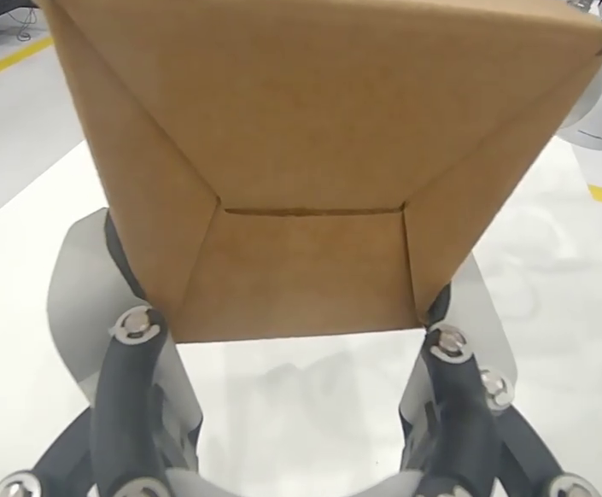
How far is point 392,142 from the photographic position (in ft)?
0.225

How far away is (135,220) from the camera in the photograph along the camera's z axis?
0.256 feet

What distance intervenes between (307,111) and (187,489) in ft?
0.201

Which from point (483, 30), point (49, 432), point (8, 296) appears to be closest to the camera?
point (483, 30)

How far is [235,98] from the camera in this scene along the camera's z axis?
0.196 ft

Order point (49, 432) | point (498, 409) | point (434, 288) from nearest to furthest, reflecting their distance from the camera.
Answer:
point (498, 409), point (434, 288), point (49, 432)

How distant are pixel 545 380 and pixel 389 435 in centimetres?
14.0

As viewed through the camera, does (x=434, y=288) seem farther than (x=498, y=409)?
Yes

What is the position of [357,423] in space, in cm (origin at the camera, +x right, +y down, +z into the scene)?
(3.7, 11.6, 27.2)

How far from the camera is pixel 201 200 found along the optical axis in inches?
2.97

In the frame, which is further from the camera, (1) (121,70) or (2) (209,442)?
(2) (209,442)

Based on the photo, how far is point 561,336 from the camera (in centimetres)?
34.7

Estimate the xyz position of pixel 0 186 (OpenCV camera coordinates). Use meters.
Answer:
(-0.977, -0.201, 1.282)

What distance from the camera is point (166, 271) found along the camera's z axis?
90mm

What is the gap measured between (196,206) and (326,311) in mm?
48

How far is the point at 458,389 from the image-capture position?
83 mm

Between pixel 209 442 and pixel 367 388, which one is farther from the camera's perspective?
pixel 367 388

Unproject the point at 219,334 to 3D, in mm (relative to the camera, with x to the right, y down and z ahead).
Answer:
(-22, 23, 111)

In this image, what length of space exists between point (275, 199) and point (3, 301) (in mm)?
324

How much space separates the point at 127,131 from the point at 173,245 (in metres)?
0.028

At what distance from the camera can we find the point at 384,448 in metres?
0.263

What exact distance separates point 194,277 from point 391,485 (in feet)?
0.187

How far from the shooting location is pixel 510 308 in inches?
14.19
